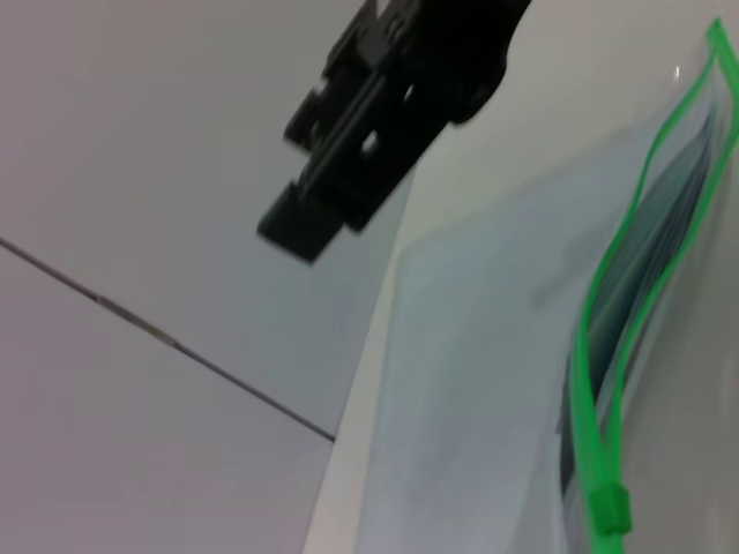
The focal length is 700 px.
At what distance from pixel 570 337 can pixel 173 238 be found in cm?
21.3

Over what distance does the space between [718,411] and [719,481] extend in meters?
0.026

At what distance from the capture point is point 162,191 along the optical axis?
15.16 inches

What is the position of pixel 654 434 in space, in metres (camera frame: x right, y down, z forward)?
(0.110, 0.058, 0.266)

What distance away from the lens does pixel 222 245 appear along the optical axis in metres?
0.405

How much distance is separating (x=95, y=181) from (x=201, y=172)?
6.5cm

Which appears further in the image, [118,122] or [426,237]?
[426,237]

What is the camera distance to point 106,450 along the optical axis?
0.334m

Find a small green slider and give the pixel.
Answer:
[609,510]

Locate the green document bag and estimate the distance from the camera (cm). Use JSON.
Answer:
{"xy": [485, 382], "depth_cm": 35.4}

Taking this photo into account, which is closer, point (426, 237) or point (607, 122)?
point (607, 122)

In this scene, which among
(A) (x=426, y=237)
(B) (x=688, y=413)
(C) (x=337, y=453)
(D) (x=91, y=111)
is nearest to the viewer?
(B) (x=688, y=413)

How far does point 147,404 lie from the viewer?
352 mm

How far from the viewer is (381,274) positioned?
1.624 ft

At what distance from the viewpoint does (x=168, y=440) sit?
356 millimetres

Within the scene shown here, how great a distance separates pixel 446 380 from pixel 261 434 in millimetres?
108

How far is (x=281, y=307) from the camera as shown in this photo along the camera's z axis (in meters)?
0.425

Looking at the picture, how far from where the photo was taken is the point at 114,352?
1.136 ft

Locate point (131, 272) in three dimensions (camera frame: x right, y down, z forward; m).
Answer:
(-0.118, -0.004, 0.361)
